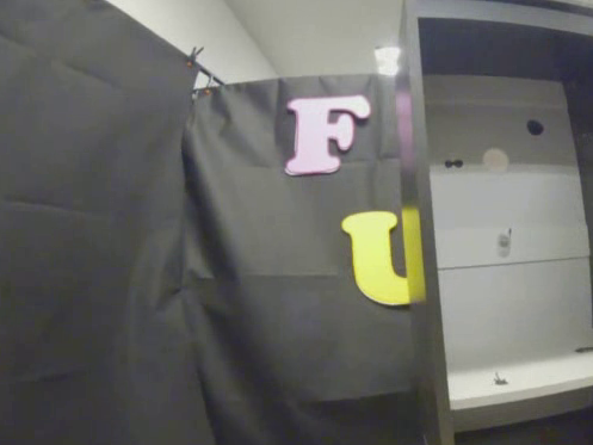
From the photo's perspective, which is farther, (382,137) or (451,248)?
(382,137)

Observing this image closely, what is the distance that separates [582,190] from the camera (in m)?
0.63

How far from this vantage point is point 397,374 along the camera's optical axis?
950 mm

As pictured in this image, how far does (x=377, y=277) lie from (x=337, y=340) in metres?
0.23

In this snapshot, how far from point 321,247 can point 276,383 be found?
466mm

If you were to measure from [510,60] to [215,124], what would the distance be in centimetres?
96.3

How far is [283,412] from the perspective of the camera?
3.281ft

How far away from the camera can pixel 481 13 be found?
18.87 inches

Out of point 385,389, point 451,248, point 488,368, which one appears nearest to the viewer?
point 488,368

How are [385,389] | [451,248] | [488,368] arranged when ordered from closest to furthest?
[488,368], [451,248], [385,389]

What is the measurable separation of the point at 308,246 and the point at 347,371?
1.372 ft

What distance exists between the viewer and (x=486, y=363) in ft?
1.68

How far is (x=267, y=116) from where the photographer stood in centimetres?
127.3

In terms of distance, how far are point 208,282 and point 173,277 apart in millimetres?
110

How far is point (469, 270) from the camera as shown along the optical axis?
0.67 metres

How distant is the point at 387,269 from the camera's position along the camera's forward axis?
1.05 metres

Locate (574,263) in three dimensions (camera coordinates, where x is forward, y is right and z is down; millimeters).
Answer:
(619, 557, 85)

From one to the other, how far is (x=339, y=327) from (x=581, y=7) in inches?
40.64

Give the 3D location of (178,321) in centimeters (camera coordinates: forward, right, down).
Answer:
(105.9, -36.4, 30.6)

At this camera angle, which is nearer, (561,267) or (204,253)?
(561,267)

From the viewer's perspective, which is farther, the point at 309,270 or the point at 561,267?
the point at 309,270

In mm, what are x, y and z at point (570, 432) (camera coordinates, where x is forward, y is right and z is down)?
(479, 488, 461)

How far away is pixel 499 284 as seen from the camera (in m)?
0.65
